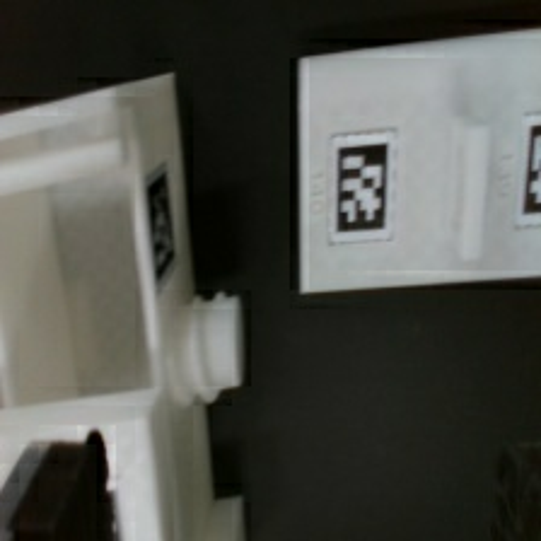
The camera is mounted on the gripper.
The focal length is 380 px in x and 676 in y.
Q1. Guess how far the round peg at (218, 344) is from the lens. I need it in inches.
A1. Approximately 5.7 in

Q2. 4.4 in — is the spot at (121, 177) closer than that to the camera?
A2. Nope

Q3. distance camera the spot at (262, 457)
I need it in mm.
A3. Approximately 194 mm

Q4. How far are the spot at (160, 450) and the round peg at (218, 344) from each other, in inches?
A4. Approximately 1.1 in

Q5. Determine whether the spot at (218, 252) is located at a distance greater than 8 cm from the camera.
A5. Yep

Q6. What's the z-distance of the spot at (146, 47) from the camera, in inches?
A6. Approximately 6.4 in

